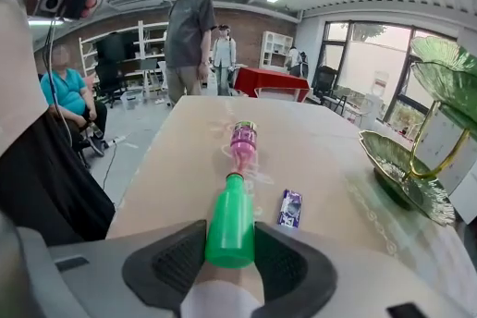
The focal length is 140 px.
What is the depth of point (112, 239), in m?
0.098
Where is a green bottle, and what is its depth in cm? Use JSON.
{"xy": [229, 243], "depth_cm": 9.3}
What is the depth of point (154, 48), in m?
3.082
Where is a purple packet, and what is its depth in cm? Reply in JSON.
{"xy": [288, 217], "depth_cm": 12.6}
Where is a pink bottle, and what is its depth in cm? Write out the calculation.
Location: (244, 137)
Endpoints: (230, 146), (255, 148)
Size in pixels = sqrt((255 - 230)^2 + (148 - 146)^2) = 25 px
True size ≈ 3.4 cm
Distance = focal length * true size / size in pixels = 140 * 3.4 / 25 = 19.0 cm
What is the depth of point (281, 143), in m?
0.253
